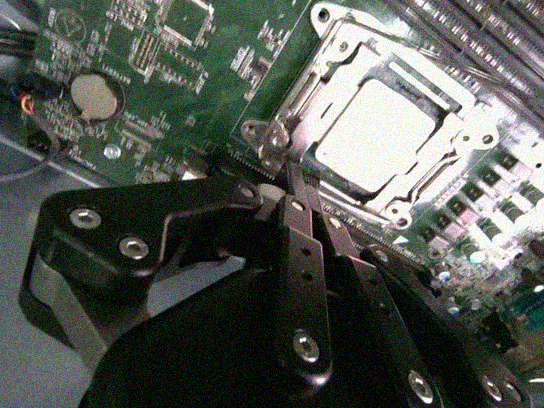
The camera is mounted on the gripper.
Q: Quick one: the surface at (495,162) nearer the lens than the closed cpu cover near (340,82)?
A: nope
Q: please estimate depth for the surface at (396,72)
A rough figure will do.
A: around 14cm
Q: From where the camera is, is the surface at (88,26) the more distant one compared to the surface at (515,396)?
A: yep
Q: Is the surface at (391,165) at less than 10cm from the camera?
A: nope
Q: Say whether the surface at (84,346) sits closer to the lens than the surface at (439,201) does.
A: yep
